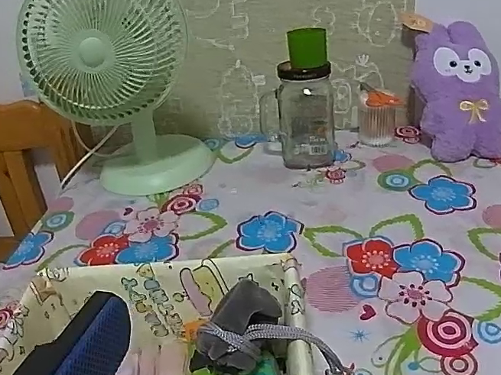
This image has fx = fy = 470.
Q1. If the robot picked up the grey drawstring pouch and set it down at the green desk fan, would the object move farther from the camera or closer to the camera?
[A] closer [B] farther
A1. [B]

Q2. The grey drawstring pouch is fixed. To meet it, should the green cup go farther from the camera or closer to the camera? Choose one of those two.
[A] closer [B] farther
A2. [A]

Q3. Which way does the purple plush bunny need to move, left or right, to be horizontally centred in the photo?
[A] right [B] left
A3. [B]

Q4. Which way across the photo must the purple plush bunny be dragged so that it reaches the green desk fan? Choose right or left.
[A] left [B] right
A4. [A]

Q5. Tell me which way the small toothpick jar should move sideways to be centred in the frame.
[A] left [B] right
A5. [A]

